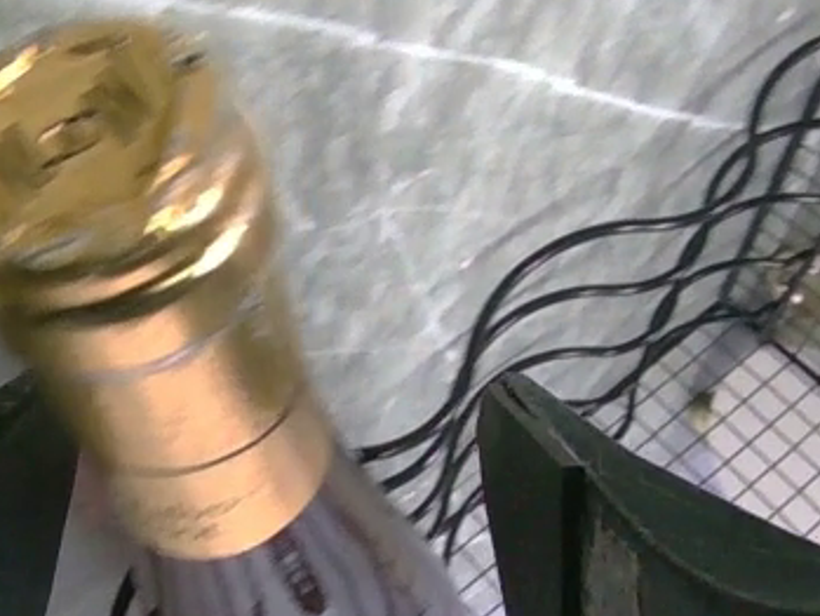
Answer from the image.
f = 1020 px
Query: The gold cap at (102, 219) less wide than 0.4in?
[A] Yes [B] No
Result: B
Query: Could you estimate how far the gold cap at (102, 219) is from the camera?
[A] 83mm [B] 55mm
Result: A
